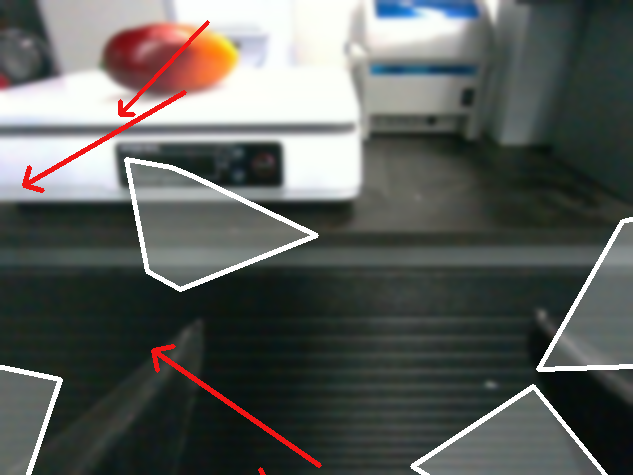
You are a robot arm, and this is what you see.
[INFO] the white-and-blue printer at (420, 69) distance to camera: 506 millimeters
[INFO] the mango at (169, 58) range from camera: 336 millimeters
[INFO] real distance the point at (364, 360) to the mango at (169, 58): 320 millimeters
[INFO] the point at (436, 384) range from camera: 398 millimeters
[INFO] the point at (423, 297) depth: 348 millimeters
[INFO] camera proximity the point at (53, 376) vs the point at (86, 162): the point at (86, 162)
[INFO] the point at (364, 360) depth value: 380 millimeters
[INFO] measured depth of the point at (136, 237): 327 millimeters
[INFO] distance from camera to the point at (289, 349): 373 millimeters
